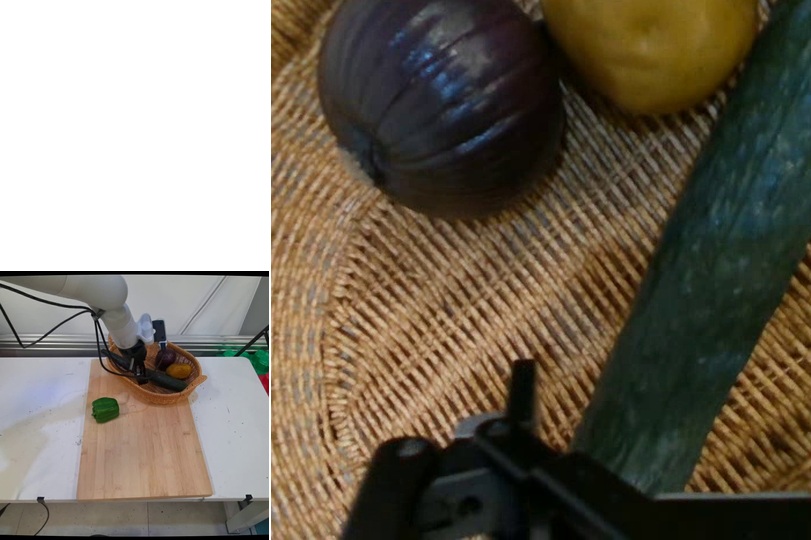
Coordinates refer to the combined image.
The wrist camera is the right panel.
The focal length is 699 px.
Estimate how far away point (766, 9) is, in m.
0.225
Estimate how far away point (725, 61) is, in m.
0.203
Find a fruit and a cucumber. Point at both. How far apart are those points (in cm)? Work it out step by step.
Fruit: at (653, 36), depth ~ 19.6 cm
Cucumber: at (735, 239), depth ~ 19.1 cm
Difference in the image plane ~ 6.1 cm
Depth difference = 19.6 - 19.1 = 0.5 cm
Distance = sqrt(difference in the image plane**2 + depth difference**2) = sqrt(6.1**2 + 0.5**2) = 6.1 cm
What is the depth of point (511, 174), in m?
0.216
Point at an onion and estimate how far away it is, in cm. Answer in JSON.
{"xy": [445, 93], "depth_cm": 19.7}
